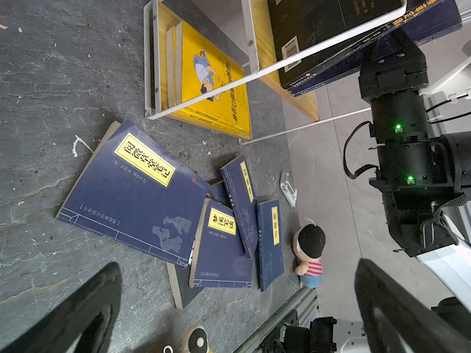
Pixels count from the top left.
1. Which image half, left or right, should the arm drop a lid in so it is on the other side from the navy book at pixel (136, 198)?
right
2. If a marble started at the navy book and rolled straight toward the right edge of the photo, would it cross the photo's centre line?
yes
